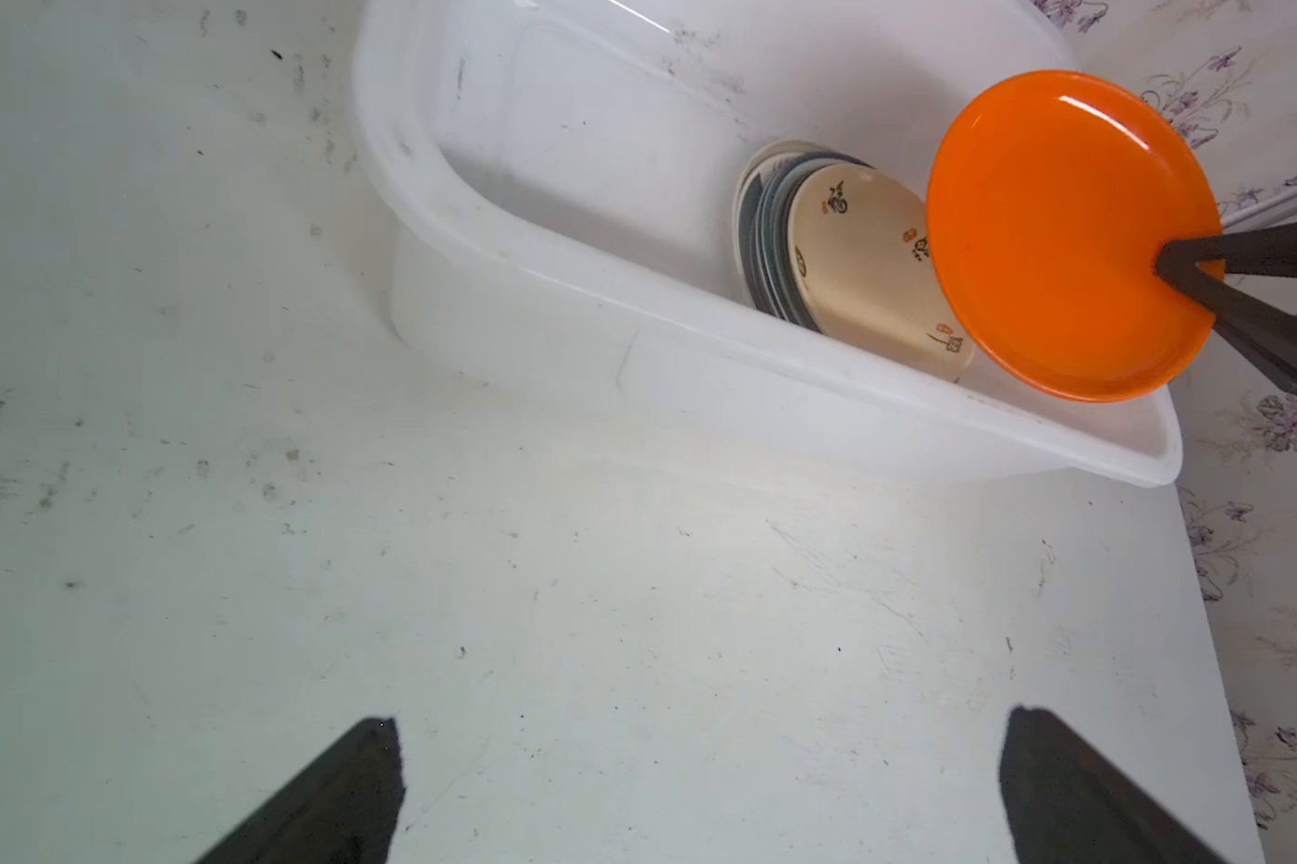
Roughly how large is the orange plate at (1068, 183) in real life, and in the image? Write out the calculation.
Actual size ≈ 15.3 cm
Edge pixels: (1061, 396), (1083, 75)
Size in the image = √((1083 - 1061)² + (396 - 75)²) = 322 px
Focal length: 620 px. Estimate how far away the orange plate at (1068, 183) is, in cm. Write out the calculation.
Depth = focal length × actual size / size in the image = 620 × 15.3 / 322 = 29.5 cm
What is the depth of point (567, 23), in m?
0.381
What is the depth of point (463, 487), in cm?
27.2
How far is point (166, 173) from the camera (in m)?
0.244
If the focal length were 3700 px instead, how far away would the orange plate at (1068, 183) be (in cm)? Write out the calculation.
Depth = focal length × actual size / size in the image = 3700 × 15.3 / 322 = 175.8 cm
